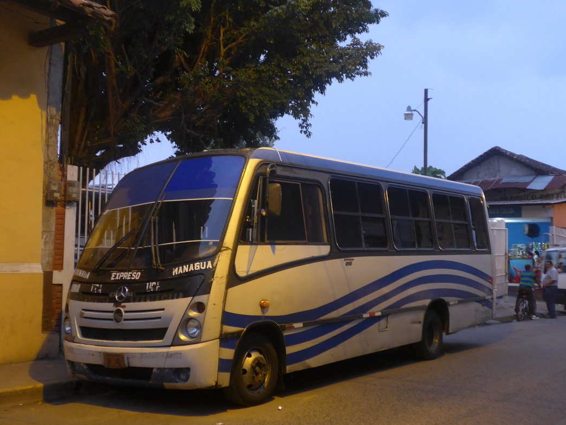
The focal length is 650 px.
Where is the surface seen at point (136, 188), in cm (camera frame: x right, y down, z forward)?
(-176, -29, 773)

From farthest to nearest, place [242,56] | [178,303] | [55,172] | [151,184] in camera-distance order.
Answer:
[242,56] → [55,172] → [151,184] → [178,303]

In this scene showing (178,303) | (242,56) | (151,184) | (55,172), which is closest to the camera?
(178,303)

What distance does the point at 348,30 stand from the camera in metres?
15.5

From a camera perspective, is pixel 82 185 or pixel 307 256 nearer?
pixel 307 256

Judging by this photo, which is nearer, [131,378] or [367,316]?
[131,378]

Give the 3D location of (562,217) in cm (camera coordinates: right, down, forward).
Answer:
(1315, 24, 3061)

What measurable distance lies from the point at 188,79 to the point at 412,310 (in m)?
7.20

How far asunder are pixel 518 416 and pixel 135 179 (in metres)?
5.07

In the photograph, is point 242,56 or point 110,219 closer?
point 110,219

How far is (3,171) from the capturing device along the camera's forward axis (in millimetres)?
8962

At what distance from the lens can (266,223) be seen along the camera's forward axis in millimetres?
7222

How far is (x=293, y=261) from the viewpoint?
24.7ft

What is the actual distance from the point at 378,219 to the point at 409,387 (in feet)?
7.85

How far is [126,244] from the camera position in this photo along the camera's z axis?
7110 millimetres

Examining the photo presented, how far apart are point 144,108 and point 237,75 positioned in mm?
2393

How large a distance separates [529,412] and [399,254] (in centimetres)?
325

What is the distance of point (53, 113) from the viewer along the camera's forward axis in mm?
9667

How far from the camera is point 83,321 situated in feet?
23.0

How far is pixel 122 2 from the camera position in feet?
41.0

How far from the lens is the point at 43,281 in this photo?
30.9ft

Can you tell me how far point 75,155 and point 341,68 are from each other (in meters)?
6.13

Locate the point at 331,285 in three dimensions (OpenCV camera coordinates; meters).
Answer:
(0.60, 0.91, 8.09)
